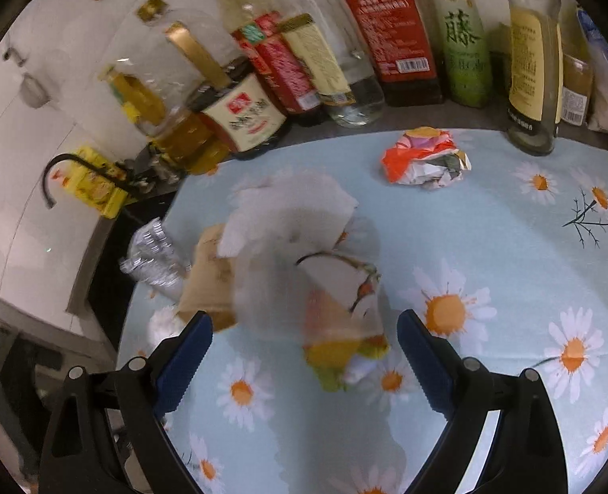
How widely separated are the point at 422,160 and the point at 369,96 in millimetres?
113

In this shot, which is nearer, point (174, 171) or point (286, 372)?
point (286, 372)

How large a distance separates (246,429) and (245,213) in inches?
6.53

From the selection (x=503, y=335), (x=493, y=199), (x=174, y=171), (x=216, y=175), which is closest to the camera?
(x=503, y=335)

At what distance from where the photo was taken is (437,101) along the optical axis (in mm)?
196

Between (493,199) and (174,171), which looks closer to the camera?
(493,199)

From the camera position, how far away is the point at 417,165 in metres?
0.145

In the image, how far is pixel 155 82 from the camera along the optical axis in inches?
8.78

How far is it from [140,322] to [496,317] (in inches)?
15.18

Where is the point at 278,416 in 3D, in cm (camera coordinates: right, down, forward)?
(-1.8, 12.1, 14.5)

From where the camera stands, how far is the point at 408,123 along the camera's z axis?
20.6 cm

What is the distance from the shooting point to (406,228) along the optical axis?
16.5cm

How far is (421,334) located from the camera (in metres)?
0.087

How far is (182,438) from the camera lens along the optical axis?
0.166m

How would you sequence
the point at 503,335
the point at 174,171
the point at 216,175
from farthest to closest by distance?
the point at 174,171, the point at 216,175, the point at 503,335

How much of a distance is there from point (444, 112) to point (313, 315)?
23.1 centimetres

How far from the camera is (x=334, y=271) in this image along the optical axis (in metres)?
0.119

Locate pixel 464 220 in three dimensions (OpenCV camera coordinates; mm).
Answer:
(112, -18, 144)

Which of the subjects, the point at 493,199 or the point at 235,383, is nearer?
the point at 493,199

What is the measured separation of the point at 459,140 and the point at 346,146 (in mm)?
112

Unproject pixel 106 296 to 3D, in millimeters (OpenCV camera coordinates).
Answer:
(-449, 113, 418)

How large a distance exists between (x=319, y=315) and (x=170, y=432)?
0.757 feet

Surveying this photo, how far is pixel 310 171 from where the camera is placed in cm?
23.7
